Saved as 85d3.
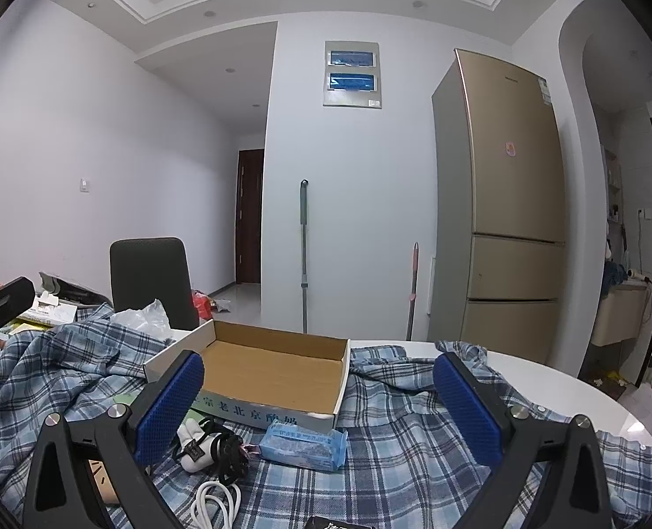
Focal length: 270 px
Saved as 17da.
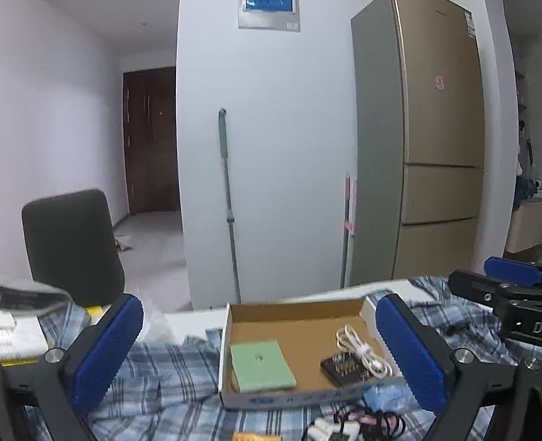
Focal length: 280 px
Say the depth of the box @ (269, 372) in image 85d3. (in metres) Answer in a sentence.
Its depth is about 0.36 metres.

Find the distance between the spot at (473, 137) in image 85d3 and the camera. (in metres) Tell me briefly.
About 0.85 metres from the camera.

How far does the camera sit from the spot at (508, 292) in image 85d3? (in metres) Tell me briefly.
0.91 metres, roughly.

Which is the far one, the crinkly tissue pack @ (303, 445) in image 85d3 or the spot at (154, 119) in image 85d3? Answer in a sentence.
That's the spot at (154, 119) in image 85d3.

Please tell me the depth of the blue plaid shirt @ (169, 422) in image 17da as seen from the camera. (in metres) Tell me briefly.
0.25 metres or so.

